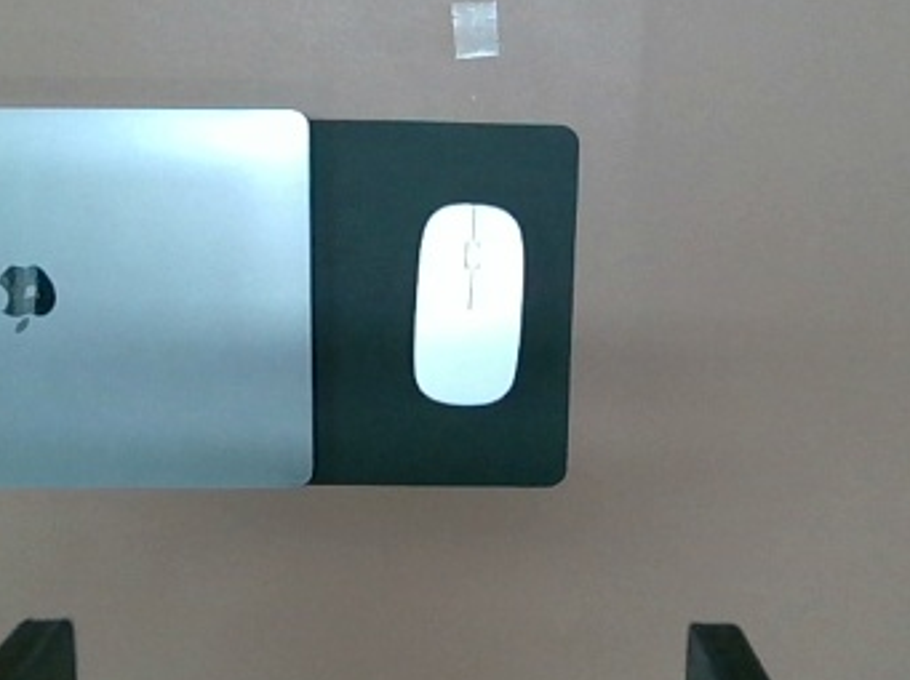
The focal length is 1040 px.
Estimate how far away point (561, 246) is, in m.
0.581
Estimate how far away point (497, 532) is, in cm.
60.2
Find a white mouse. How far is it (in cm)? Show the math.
Location: (468, 340)
Edges: (468, 204), (468, 404)
Size in the image = 404 - 204 = 200 px
Physical size ~ 11.4 cm
Distance from the camera = focal length * physical size / size in the image = 1040 * 11.4 / 200 = 59.3 cm
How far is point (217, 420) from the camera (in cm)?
57.7
